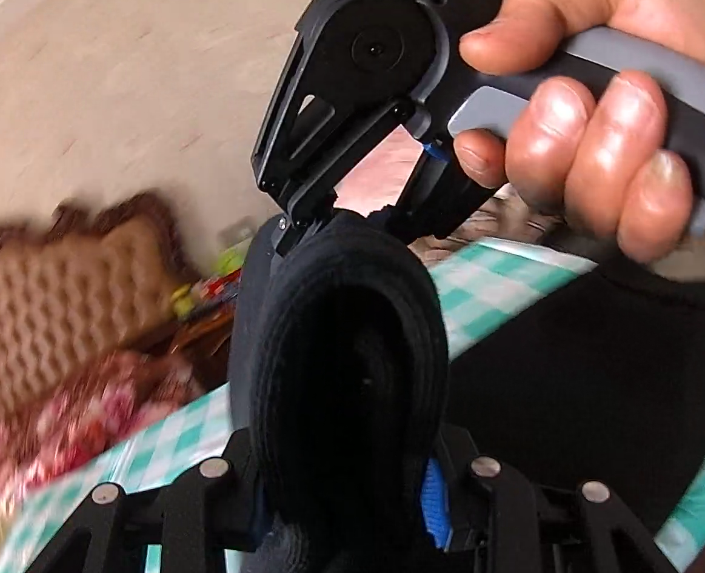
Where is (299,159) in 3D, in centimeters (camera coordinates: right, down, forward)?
(-2.0, -4.8, 13.6)

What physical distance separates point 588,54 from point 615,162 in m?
0.030

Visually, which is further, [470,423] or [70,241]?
[70,241]

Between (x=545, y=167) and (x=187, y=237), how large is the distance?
63.34 inches

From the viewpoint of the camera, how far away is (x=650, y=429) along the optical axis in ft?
0.571

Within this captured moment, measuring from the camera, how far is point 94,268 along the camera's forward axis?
132.6cm

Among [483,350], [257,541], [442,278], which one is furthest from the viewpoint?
[442,278]

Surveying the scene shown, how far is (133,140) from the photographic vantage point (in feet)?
4.400

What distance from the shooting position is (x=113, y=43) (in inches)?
46.48

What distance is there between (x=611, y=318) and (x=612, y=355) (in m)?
0.047

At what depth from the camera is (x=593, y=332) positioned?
0.274m

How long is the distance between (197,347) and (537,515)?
1.225 meters

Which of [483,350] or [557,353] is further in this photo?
[483,350]

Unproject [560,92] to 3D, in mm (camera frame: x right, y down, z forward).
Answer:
(53, -50, 75)

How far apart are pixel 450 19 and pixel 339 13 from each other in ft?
0.107

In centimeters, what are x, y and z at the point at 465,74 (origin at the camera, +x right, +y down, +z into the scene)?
(3.7, -7.0, 10.5)

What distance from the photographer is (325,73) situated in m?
0.107

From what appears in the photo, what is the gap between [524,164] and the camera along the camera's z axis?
0.303 ft

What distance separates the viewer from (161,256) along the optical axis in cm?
140.4

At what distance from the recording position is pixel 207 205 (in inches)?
58.86

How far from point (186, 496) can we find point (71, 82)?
1.975 m

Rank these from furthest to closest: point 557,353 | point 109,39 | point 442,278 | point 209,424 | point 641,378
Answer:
1. point 109,39
2. point 442,278
3. point 209,424
4. point 557,353
5. point 641,378

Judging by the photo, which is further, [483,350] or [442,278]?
[442,278]
